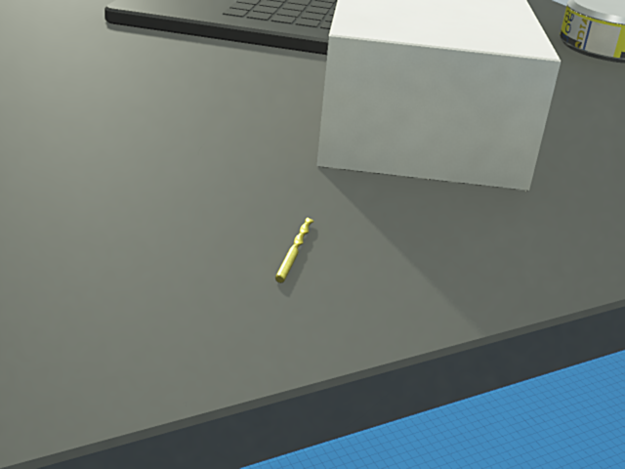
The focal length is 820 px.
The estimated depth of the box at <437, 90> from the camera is 40.2 cm.
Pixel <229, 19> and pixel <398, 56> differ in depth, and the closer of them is pixel <398, 56>.
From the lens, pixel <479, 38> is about 40.9 cm away.
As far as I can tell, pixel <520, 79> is 39.5 cm from the camera.
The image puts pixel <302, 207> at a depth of 38.8 cm.
